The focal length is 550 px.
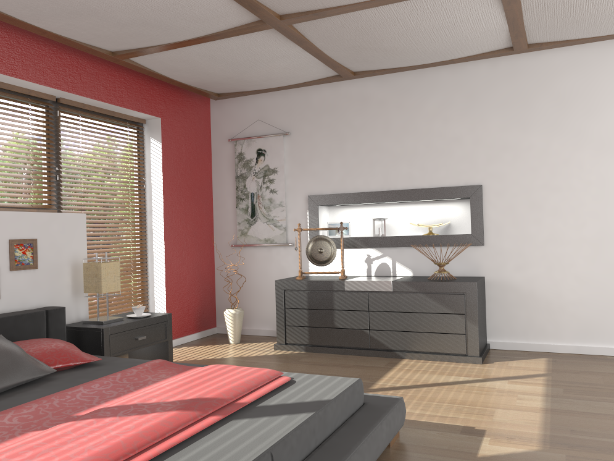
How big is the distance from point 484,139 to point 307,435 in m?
3.34

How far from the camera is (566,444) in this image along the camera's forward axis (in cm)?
252

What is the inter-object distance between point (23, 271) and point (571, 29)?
4025 millimetres

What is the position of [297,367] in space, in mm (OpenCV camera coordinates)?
(-70, 1030, 4127)

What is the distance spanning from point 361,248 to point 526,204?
4.80 feet

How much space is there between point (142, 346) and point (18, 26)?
89.1 inches

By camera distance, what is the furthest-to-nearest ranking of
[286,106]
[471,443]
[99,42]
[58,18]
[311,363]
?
[286,106] → [311,363] → [99,42] → [58,18] → [471,443]

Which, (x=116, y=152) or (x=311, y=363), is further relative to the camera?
(x=116, y=152)

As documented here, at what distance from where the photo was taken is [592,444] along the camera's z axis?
2.51 m

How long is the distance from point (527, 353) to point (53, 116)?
4.13 meters

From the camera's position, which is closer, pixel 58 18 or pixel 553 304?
pixel 58 18

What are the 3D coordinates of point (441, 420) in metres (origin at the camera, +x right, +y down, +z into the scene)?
(0.71, 1.00, 2.88)

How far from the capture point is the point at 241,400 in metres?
2.22

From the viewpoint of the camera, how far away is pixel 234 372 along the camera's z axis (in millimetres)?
2579

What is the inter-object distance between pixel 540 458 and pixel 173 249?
143 inches

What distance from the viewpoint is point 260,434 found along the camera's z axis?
1902mm

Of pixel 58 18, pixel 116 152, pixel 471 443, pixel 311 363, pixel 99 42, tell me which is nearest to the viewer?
pixel 471 443

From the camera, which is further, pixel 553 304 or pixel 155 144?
pixel 155 144

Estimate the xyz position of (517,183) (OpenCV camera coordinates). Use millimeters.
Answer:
(1724, -382, 4489)

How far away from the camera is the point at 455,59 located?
4398 mm

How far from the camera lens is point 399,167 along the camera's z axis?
16.1 ft

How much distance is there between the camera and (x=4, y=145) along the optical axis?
3821mm

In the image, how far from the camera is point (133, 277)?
486 cm
